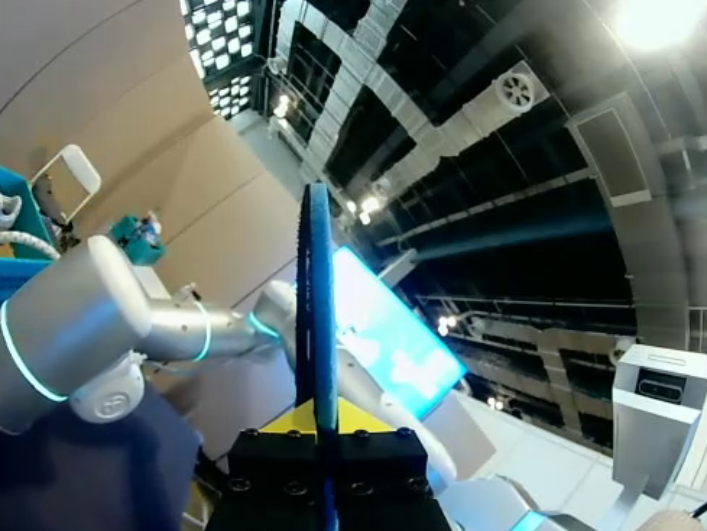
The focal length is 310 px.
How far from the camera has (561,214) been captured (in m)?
3.72

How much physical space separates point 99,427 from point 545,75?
4.36m

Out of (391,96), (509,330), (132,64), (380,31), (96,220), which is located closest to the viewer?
(132,64)

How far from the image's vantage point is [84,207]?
185.8cm

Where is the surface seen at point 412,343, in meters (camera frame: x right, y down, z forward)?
(0.320, 0.413, 1.579)

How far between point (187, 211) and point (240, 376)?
135.0 centimetres

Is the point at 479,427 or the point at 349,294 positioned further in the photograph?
the point at 479,427

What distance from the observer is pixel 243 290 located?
209.4 centimetres

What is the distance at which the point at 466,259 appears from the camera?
6043mm

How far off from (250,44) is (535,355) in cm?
953.8

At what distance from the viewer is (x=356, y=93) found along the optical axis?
16.452 feet

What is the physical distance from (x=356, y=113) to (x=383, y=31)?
2063mm

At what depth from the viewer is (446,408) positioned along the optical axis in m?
2.21

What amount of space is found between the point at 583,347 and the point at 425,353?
4999 mm

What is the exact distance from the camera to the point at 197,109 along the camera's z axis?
224.8 centimetres

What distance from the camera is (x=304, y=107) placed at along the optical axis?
6425mm

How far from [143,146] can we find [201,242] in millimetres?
1066

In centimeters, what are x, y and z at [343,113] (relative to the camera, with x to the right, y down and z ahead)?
(-16.3, -307.0, 564.7)

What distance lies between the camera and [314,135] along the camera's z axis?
6839 mm

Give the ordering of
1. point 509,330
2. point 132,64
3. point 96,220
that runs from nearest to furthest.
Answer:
point 132,64 → point 96,220 → point 509,330

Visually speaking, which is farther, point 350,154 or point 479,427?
point 350,154

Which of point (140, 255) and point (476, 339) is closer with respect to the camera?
point (140, 255)

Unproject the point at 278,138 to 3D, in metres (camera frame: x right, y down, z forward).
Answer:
(-2.057, -3.607, 7.912)
